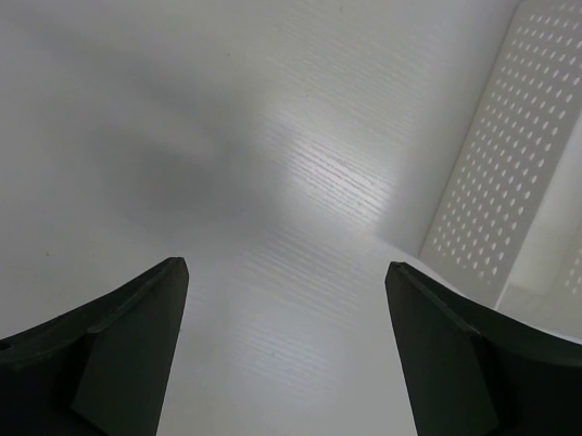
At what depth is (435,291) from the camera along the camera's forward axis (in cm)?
11.1

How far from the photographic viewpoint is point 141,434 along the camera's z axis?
10.8 cm

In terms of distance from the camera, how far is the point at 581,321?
0.308 meters

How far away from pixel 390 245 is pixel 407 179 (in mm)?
51

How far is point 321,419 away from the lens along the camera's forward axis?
34.6 cm

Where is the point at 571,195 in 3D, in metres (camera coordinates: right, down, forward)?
(0.218, -0.017, 0.328)

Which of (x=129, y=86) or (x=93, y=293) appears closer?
(x=129, y=86)

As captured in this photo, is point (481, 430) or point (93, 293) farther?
point (93, 293)

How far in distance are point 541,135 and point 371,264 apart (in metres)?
0.143

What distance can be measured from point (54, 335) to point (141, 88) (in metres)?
0.229

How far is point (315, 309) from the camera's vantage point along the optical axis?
0.325 m

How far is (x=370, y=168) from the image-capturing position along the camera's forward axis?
307 millimetres

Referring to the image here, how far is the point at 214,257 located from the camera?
1.008 feet

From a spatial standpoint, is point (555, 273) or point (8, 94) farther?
point (555, 273)

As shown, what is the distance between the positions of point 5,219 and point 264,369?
212 mm

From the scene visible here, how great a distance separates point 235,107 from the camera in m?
0.287

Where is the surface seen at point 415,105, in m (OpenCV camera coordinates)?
(0.088, -0.080, 0.302)
